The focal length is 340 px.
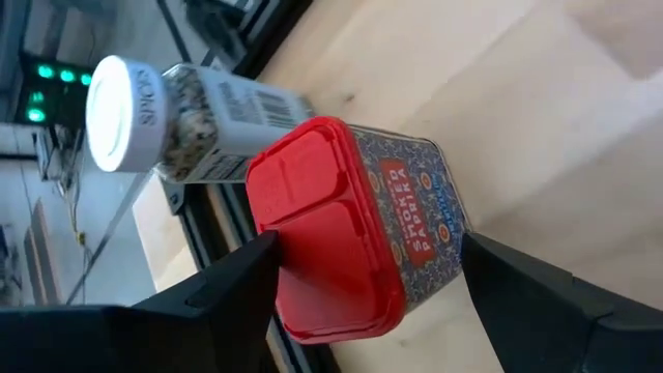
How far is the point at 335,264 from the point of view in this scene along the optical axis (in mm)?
92

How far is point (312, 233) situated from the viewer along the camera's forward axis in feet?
0.318

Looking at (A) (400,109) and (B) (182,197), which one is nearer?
(A) (400,109)

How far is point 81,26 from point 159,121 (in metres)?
3.006

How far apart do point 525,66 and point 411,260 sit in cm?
9.6

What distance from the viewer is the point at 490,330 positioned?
0.089 meters

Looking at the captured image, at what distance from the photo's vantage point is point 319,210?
0.096m

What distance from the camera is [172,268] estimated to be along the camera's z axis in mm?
297

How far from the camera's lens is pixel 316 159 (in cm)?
9.7

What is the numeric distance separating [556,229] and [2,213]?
3895 mm

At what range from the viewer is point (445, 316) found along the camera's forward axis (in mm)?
158

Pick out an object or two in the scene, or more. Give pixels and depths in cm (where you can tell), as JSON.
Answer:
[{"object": "red-lidded boxy spice packet", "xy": [409, 202], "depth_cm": 10.9}, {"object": "white-lidded clear jar", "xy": [156, 119]}]

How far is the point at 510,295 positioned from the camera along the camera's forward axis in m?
0.080

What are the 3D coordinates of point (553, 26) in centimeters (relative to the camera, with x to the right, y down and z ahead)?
(8.4, -6.3, 12.7)

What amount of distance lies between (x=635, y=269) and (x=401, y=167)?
9.1 cm

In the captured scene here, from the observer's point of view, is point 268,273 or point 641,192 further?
point 641,192

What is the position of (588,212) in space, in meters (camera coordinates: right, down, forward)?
(0.095, 0.008, 0.124)
